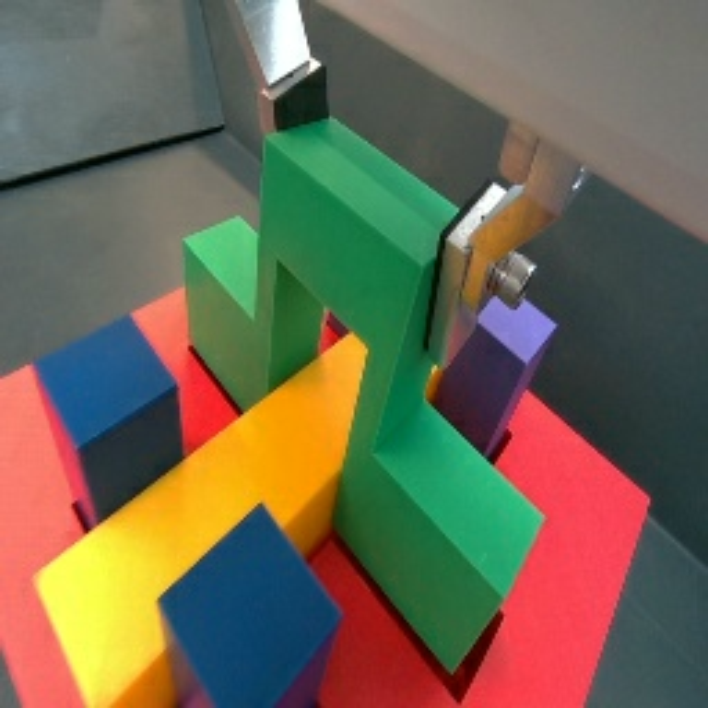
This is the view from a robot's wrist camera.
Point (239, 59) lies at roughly 0.43 m from the camera.
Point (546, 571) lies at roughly 0.18 m from the camera.
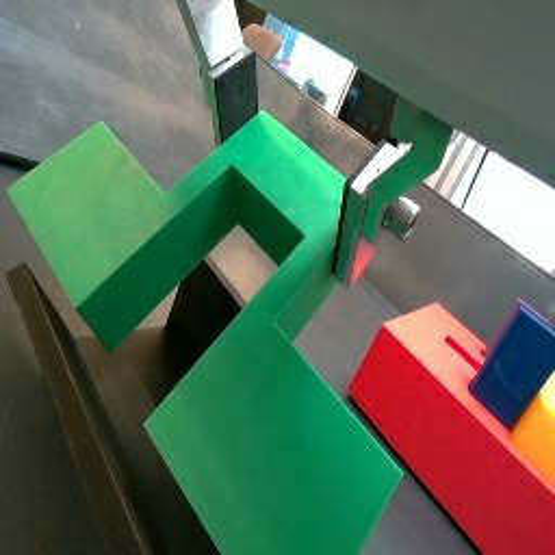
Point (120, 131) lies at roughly 0.30 m from the camera.
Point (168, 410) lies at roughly 0.10 m from the camera.
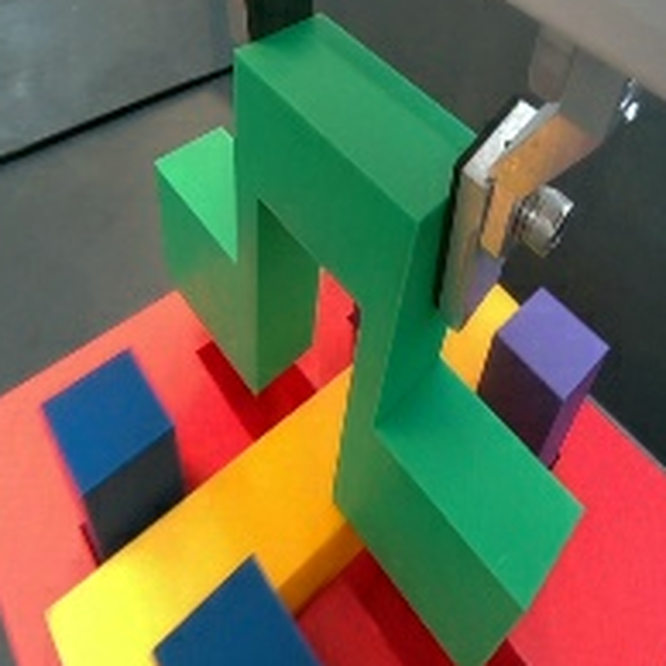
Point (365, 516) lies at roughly 0.17 m from the camera.
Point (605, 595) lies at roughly 0.20 m from the camera.
